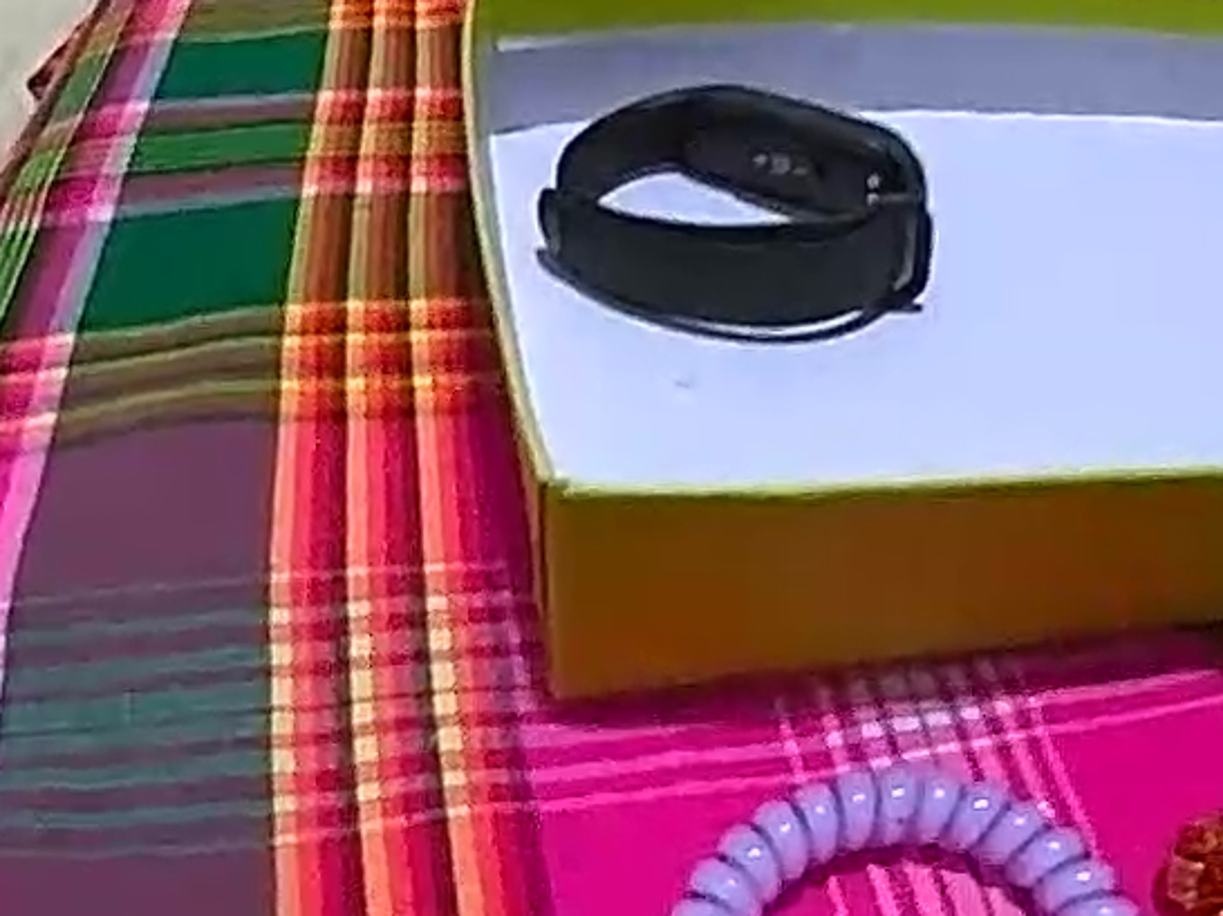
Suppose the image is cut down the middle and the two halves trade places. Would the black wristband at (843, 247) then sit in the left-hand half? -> yes
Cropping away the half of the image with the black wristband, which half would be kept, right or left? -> left
